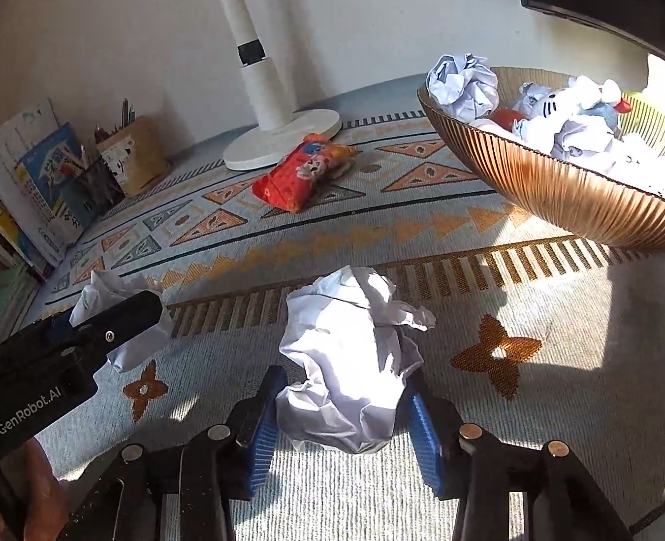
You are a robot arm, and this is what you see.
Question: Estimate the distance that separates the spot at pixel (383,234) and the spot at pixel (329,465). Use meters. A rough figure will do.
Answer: They're about 0.14 meters apart.

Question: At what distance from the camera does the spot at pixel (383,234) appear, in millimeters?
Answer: Looks like 193 millimeters.

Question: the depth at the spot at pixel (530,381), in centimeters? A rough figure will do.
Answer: Approximately 10 centimeters.

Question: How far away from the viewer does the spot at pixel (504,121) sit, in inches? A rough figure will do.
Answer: That's 8 inches.

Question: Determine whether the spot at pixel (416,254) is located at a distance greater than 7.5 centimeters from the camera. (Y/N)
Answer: Y.

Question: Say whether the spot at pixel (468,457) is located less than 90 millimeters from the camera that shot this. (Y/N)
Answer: Y.

